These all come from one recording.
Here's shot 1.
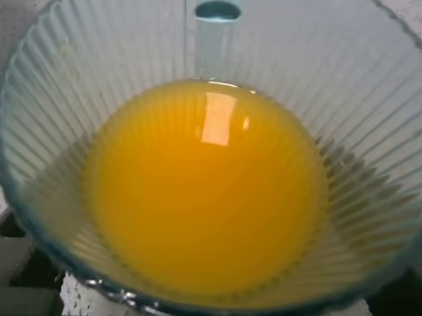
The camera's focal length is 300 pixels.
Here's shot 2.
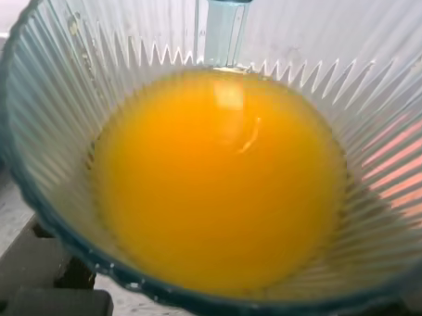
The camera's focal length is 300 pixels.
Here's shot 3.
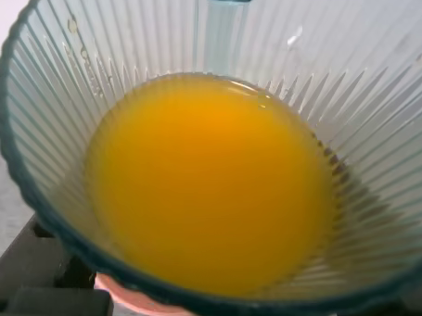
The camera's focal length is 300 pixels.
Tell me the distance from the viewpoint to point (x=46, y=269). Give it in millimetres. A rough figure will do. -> 67 mm
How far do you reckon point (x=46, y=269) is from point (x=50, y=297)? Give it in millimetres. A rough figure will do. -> 9 mm
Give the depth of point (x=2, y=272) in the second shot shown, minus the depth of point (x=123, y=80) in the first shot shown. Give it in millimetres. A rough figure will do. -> -60 mm
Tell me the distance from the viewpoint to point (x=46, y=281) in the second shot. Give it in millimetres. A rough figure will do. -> 66 mm
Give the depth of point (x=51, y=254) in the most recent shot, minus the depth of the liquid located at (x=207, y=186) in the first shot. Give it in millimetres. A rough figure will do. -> -45 mm
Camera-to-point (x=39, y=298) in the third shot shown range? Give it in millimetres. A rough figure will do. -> 60 mm
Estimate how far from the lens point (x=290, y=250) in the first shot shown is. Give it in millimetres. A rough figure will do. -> 110 mm
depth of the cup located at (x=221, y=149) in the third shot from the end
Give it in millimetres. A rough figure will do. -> 125 mm
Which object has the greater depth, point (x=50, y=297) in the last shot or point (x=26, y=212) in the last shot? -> point (x=26, y=212) in the last shot
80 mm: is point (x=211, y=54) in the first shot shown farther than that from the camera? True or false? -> true
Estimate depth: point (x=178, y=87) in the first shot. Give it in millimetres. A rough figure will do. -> 138 mm
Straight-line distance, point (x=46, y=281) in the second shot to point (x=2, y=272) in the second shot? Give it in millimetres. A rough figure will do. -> 11 mm
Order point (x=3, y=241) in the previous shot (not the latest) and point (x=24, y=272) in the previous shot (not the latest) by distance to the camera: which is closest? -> point (x=24, y=272) in the previous shot (not the latest)
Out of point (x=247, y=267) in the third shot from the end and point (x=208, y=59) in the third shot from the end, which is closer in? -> point (x=247, y=267) in the third shot from the end
